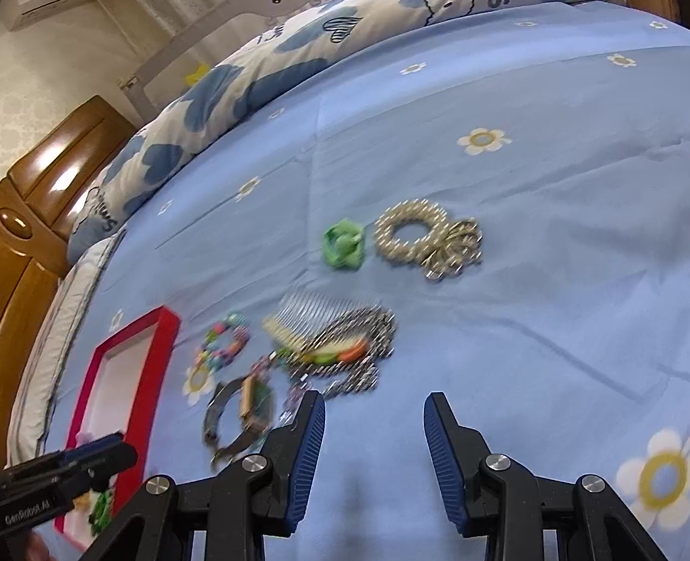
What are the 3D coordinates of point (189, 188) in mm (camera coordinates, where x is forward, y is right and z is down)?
(658, -342, -208)

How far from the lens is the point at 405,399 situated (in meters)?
0.17

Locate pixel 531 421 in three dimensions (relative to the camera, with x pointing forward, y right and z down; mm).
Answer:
(123, 84, 62)

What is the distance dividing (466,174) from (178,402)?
0.32m

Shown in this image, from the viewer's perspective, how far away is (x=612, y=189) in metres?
0.17

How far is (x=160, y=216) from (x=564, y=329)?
0.76m

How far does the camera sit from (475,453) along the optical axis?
0.07 metres

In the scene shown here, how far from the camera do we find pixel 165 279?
440mm

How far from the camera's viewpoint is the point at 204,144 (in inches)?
31.86

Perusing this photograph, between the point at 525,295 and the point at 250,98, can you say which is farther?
the point at 250,98

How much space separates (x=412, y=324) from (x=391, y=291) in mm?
33

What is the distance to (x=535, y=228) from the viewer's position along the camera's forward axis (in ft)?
0.63

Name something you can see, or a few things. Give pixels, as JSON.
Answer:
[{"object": "chains", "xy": [382, 332]}, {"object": "wooden headboard", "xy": [11, 245]}]

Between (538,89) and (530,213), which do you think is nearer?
(530,213)

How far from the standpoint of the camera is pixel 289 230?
0.33m

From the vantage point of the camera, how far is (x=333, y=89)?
0.59 metres

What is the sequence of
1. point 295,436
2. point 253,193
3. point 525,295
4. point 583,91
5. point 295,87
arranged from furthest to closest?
point 295,87
point 253,193
point 583,91
point 525,295
point 295,436

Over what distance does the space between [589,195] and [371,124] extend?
0.29 metres
